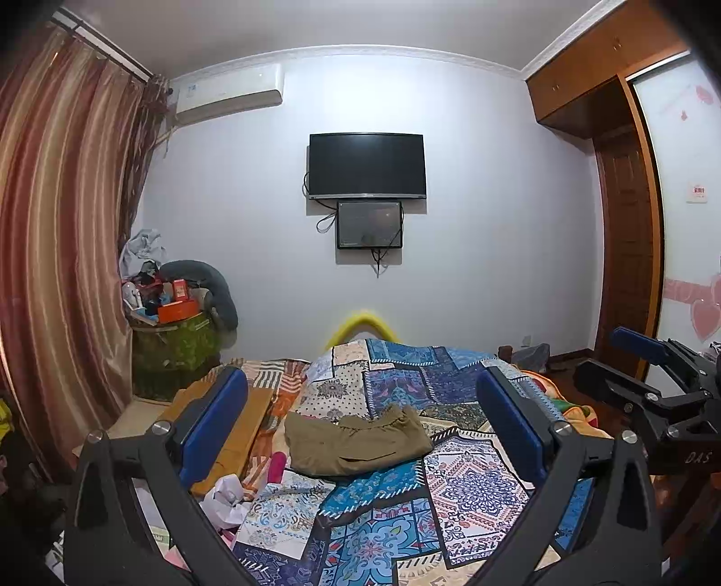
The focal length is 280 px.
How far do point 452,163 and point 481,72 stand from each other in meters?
0.969

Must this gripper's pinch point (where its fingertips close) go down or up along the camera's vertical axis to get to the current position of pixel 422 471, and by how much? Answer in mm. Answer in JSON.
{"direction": "down", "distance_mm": 291}

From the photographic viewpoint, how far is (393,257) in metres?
1.729

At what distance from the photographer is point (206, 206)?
5.293ft

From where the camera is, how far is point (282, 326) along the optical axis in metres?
1.747

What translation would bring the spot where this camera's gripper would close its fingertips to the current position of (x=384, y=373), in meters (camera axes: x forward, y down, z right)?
(0.756, 0.240, 0.076)

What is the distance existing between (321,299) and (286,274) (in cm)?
27.2

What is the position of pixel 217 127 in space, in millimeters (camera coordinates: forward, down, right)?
(1546, -1168, -1034)

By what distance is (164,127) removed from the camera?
1.485m

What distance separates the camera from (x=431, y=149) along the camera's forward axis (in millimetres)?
1641

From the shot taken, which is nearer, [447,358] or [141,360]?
[447,358]

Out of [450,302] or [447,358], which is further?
[450,302]

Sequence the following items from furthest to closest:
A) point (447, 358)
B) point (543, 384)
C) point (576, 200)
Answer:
point (576, 200) > point (447, 358) > point (543, 384)

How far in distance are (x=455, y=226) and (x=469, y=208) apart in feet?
0.544

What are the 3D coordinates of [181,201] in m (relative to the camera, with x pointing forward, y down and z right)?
(1.594, -0.628, -1.276)

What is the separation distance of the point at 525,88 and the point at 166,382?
11.429 ft

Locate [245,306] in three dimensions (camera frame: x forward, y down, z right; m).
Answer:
(1.714, 0.109, -0.766)

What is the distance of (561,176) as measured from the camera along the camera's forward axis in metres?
1.705

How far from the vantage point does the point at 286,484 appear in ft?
1.423

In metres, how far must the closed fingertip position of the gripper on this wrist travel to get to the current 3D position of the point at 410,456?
0.456

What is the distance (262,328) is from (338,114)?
1.520 metres

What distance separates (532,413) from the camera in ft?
0.259

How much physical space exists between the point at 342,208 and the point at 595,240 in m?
2.231

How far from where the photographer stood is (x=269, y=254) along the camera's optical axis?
1.685 m

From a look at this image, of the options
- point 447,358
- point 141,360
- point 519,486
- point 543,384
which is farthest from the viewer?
point 141,360

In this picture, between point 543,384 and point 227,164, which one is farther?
point 227,164

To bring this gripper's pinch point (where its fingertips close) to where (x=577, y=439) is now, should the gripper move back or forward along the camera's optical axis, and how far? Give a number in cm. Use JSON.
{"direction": "back", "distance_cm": 7.2}
